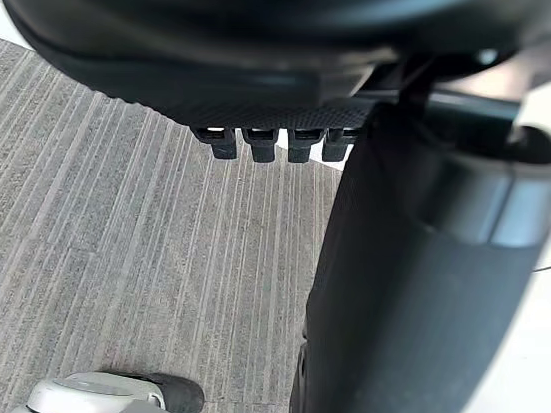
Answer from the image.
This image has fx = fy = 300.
lens-to-pixel x=53, y=348 distance (centimetres) ... 49.5
lens-to-pixel x=11, y=135 distance (centimetres) ... 59.3
lens-to-pixel x=116, y=298 distance (centimetres) ... 56.3
